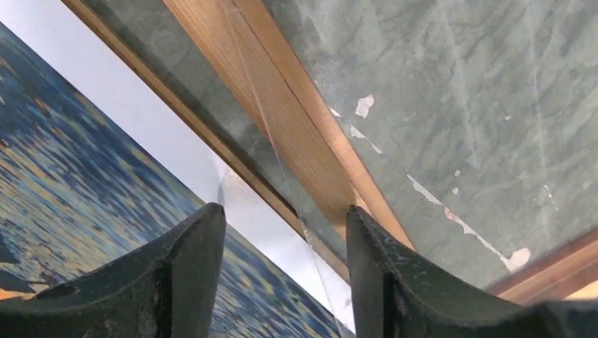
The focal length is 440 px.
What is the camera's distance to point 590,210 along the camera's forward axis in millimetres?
208

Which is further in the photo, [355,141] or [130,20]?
[355,141]

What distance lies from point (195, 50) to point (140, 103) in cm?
2.3

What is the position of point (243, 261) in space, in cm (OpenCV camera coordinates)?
(-2.2, 3.7, 17.4)

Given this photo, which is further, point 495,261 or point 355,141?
point 495,261

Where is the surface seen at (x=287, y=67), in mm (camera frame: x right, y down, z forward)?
(-4, -32, 137)

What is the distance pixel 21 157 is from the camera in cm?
13.4

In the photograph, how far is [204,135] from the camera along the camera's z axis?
0.473 feet

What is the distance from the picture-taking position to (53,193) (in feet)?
0.469

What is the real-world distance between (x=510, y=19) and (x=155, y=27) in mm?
117

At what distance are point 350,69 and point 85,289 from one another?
103 millimetres

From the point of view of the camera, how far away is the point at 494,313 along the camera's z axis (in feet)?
0.206

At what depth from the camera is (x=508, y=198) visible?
192 millimetres

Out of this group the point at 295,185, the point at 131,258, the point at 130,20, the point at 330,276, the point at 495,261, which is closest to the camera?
the point at 131,258

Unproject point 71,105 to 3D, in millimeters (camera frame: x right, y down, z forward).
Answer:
(-68, -19, 129)

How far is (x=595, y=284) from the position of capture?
0.210 metres

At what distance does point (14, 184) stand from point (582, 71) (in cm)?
20.6

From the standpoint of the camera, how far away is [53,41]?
0.119 meters

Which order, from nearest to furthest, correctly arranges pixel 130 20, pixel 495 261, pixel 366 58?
pixel 130 20, pixel 366 58, pixel 495 261

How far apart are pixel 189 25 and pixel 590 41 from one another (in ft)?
0.471

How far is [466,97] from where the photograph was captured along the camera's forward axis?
0.524ft

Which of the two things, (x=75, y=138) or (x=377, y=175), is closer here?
(x=75, y=138)

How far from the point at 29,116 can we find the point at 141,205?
45 millimetres
